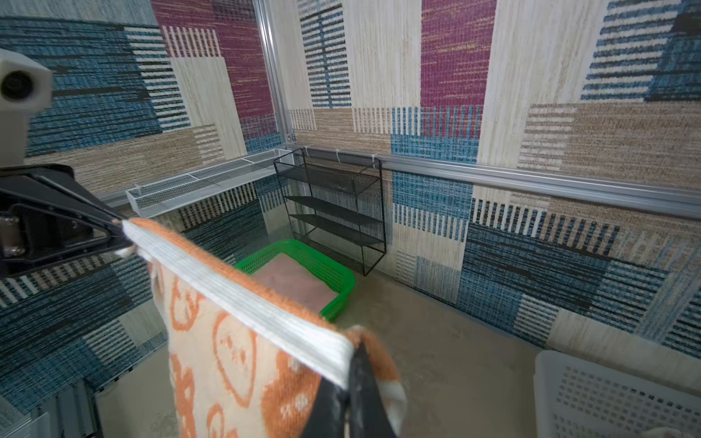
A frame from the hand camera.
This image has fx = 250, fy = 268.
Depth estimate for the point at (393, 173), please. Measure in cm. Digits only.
69.3
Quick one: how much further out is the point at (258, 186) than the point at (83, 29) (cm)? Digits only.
37.8
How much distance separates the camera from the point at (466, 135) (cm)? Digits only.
52.8
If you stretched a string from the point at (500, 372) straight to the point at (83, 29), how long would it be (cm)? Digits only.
110.5
